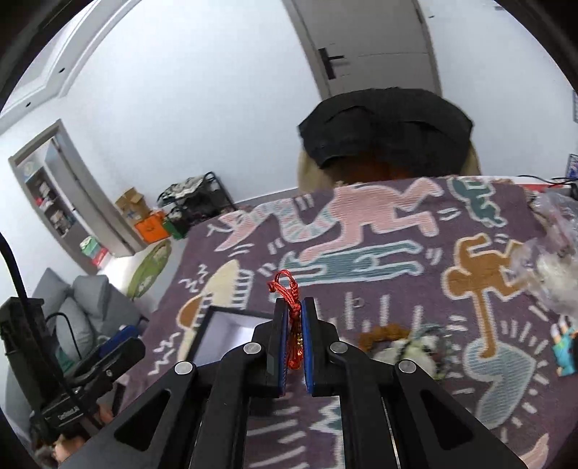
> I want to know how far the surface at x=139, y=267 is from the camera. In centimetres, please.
Maybe 208.0 cm.
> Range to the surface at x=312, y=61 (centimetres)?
105.2 cm from the camera.
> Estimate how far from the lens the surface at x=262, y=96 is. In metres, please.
1.281 m or so.
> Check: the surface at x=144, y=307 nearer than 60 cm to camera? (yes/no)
No
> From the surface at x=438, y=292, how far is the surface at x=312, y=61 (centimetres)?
Straight line: 150.6 cm.
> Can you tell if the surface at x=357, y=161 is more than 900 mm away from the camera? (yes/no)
No
